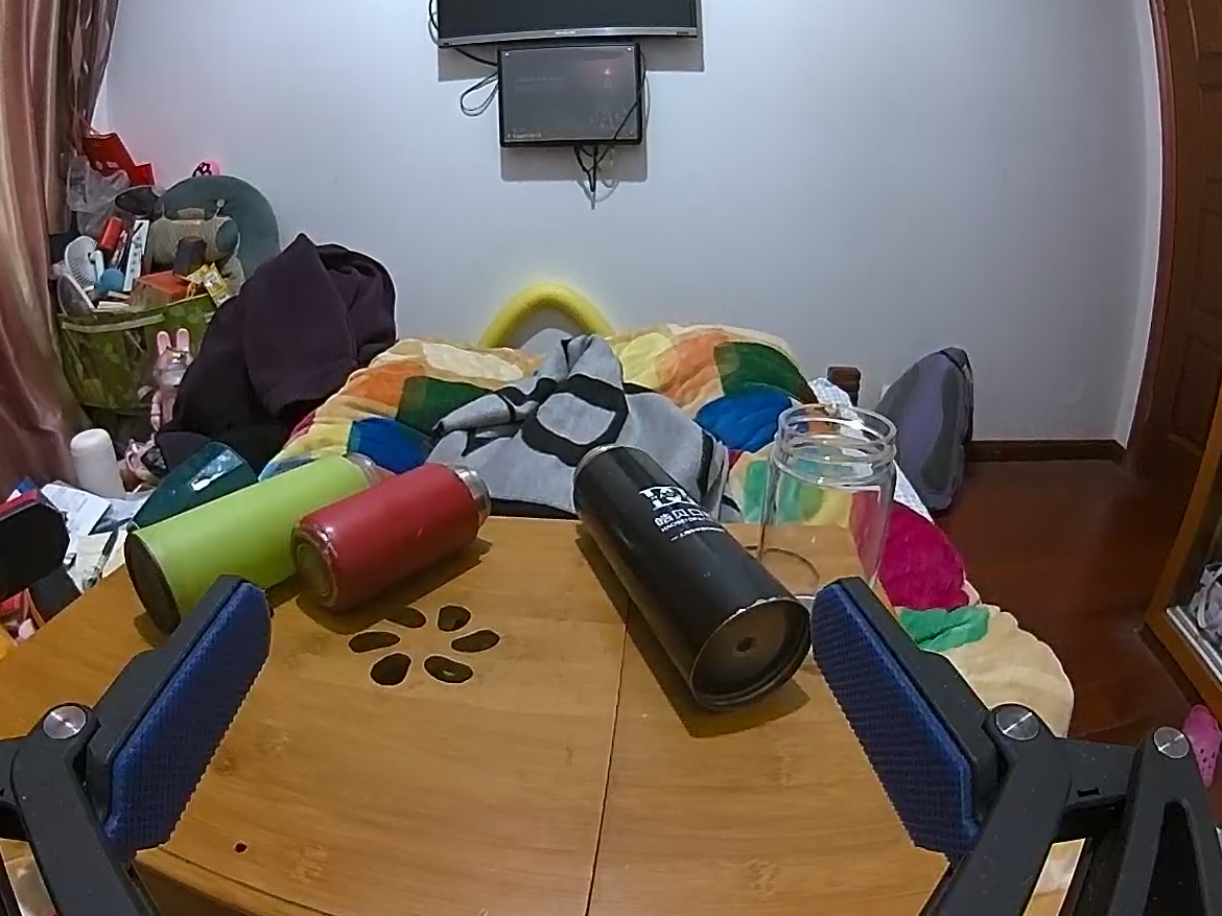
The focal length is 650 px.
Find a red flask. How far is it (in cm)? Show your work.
Position in the image: (389, 532)
Endpoints: (368, 488), (412, 577)
Size in pixels = √((412 - 368)² + (577 - 488)²) = 99 px
Physical size ≈ 5.9 cm
Distance from the camera = focal length · physical size / size in pixels = 650 · 5.9 / 99 = 38.7 cm
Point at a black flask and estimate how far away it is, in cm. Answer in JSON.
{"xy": [686, 579], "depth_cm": 28.7}
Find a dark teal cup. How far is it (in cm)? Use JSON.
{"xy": [195, 479], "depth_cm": 39.2}
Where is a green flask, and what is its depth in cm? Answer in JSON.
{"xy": [237, 537], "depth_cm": 34.3}
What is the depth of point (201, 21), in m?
1.761
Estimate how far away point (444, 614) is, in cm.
35.5
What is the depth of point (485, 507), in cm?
42.1
